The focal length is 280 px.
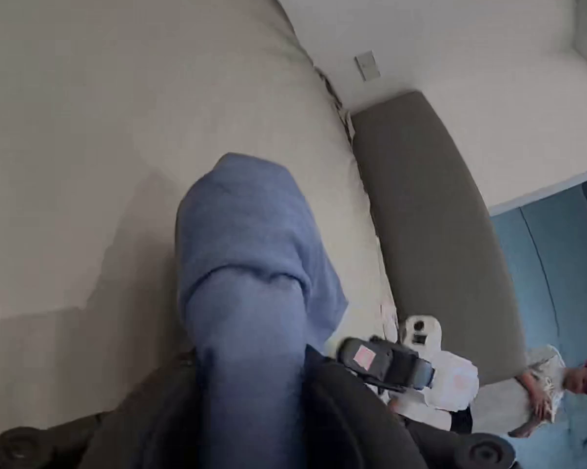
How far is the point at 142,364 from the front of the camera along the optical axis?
0.12 m

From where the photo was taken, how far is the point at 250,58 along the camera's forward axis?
39.4 cm

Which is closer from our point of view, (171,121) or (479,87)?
(171,121)

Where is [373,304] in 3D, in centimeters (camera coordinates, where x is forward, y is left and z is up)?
(70.4, -21.4, -18.3)

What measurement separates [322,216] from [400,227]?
2.552 ft

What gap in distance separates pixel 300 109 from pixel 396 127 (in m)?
0.98

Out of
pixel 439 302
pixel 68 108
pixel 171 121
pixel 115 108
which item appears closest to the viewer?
pixel 68 108

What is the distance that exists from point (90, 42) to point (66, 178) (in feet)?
0.36

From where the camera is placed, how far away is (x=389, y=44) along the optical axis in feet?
3.82

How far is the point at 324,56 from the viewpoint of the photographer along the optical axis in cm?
122.9

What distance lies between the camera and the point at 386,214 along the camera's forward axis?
1200 mm

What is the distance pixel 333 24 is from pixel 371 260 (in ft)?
3.60

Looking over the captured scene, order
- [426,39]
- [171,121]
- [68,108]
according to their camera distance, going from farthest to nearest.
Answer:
[426,39] > [171,121] > [68,108]

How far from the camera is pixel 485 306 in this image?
0.85 metres

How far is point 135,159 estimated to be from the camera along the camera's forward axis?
0.15m

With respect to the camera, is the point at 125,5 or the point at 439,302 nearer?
the point at 125,5

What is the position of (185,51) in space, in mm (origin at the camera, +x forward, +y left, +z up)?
(227, 104, 188)

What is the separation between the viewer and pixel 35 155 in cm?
8.8

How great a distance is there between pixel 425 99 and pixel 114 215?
1658 millimetres

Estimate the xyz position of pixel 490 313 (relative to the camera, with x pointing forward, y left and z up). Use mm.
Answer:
(835, -726, -286)

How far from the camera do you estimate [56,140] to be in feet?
0.33

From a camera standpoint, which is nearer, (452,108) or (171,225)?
(171,225)

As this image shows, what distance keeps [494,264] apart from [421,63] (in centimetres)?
111.0
